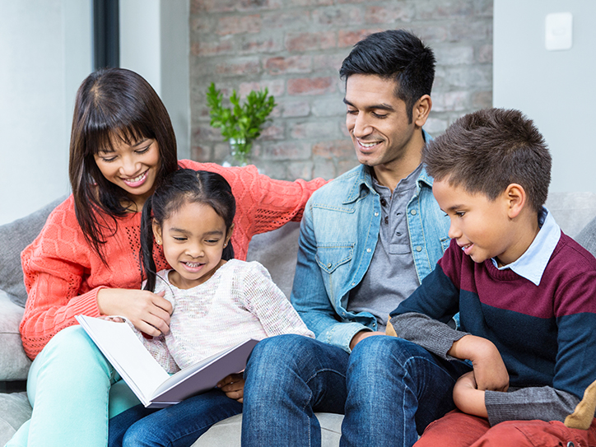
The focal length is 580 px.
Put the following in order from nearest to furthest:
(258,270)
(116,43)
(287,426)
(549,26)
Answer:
(287,426), (258,270), (549,26), (116,43)

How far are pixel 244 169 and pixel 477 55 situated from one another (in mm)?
1463

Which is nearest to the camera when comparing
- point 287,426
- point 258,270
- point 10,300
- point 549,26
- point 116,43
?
point 287,426

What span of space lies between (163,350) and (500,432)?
0.71 meters

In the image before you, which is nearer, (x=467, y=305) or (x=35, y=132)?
(x=467, y=305)

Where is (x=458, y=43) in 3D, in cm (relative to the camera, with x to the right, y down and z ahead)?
(71, -79, 254)

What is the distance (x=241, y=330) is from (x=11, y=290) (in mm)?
721

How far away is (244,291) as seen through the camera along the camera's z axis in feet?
3.98

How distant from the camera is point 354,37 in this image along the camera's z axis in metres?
2.65

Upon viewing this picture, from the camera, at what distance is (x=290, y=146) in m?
2.75

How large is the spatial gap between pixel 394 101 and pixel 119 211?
0.71 m

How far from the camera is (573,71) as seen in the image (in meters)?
2.18

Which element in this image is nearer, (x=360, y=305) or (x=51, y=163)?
(x=360, y=305)

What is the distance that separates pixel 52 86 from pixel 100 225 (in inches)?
53.1

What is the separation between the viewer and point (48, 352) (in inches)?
44.1

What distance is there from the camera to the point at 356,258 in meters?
1.39

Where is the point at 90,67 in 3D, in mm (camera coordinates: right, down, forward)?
(-939, -707, 2636)

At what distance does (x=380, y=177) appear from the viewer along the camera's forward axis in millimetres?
1465

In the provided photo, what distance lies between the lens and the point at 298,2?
2719mm

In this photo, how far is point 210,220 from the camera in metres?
1.24

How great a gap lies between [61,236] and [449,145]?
35.4 inches

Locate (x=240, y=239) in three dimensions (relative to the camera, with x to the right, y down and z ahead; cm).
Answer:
(-15, 4, 149)

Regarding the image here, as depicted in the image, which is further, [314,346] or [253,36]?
[253,36]
